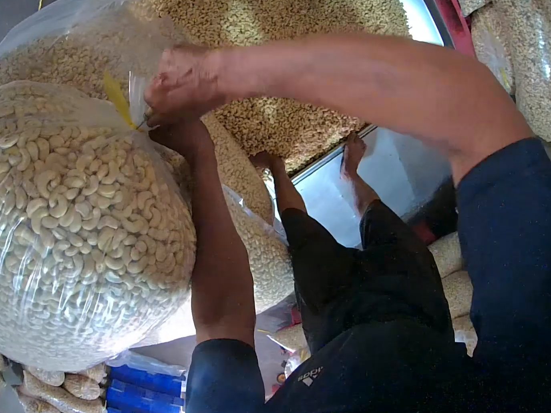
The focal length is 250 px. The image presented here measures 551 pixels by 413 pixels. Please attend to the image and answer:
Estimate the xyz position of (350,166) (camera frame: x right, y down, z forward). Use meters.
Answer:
(0.344, -0.176, 1.079)

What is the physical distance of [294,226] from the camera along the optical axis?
0.735 m

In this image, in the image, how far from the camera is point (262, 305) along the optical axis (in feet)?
2.037

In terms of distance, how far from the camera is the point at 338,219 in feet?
4.129

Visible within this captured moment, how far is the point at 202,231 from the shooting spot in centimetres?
32.1

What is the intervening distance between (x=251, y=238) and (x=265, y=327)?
2000 millimetres

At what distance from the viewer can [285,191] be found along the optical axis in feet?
2.745

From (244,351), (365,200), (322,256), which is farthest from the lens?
(365,200)

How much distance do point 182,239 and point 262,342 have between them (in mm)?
2247

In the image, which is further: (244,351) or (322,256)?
(322,256)

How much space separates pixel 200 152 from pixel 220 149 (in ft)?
1.074

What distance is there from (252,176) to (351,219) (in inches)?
28.21

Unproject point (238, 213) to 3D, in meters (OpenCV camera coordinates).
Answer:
(-0.073, 0.015, 0.489)

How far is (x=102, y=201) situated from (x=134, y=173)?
0.166 ft

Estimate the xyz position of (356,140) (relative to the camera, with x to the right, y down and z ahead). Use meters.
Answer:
(0.372, -0.294, 1.052)

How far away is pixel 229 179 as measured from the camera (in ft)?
2.186

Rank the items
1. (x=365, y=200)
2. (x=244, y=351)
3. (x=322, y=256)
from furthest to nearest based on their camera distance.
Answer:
(x=365, y=200), (x=322, y=256), (x=244, y=351)

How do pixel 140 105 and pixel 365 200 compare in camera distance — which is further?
pixel 365 200

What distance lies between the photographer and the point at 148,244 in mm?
224

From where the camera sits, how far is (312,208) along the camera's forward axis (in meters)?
1.217

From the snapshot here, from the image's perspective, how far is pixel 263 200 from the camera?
770 mm

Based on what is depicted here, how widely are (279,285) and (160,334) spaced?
0.482 meters
